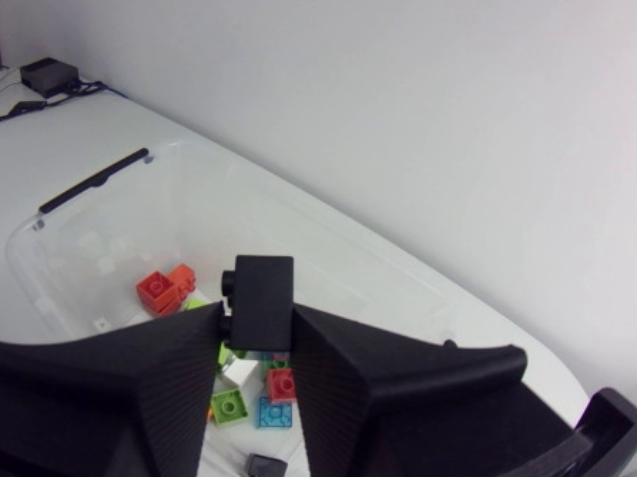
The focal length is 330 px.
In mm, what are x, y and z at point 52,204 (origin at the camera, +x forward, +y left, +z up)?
(169, 184, 23)

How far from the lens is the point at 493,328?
0.454 m

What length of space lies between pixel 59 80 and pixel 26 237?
745 mm

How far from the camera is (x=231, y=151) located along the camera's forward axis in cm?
57.2

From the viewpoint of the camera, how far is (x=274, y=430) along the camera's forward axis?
0.921 ft

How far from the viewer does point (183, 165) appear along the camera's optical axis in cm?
26.8

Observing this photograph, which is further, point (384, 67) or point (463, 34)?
point (384, 67)

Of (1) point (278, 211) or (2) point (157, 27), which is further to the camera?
(2) point (157, 27)

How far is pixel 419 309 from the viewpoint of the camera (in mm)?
232

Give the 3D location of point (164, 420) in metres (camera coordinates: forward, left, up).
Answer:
(0.048, 0.026, -0.034)

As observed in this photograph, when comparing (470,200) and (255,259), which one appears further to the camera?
(470,200)

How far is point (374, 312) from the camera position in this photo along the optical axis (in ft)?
0.831

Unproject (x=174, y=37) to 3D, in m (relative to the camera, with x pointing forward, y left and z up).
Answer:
(0.488, 0.260, 0.388)

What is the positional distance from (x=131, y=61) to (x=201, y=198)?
560 mm

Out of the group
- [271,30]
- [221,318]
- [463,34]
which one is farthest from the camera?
[271,30]

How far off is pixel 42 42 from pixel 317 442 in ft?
4.573

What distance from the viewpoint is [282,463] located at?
233 millimetres

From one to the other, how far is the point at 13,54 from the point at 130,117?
127.4cm

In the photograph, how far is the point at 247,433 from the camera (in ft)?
0.889

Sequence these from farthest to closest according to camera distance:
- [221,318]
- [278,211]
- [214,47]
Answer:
[214,47], [278,211], [221,318]

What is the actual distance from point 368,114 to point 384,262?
282 mm

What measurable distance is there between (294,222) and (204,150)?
103 millimetres

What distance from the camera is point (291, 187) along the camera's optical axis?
21.55 inches
